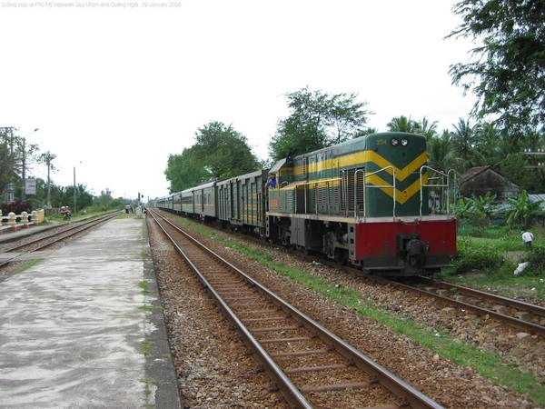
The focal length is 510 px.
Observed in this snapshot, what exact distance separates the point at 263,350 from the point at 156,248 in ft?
47.6

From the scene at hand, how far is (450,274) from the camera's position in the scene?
12.1 meters

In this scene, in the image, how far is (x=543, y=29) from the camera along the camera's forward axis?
8914 mm

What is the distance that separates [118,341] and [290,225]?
10317mm

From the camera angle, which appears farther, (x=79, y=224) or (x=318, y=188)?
(x=79, y=224)

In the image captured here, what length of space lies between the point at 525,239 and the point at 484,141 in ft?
156

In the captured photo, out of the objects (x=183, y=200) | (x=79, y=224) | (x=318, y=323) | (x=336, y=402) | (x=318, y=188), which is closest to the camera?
(x=336, y=402)

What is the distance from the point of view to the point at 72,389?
4609 millimetres

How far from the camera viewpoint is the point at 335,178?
41.7ft

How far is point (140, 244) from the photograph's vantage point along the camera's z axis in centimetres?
2050

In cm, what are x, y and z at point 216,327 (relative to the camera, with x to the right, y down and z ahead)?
(-83, 183, 755)

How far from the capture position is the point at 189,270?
13.5m

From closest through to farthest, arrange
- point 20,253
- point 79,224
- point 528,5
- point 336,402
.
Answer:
point 336,402 → point 528,5 → point 20,253 → point 79,224

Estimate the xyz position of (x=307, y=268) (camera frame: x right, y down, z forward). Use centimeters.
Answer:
(93, 170, 1351)

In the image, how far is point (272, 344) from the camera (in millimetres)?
6547

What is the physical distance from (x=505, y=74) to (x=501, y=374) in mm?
6434

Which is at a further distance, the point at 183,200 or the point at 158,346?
the point at 183,200

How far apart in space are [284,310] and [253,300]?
132 centimetres

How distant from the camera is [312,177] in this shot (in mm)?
14883

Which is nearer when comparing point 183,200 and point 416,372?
point 416,372

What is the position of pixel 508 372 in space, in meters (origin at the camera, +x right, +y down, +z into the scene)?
(2.51, 1.78, 5.42)

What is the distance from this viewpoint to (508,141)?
10.4 metres

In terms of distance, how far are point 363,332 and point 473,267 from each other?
20.4 feet
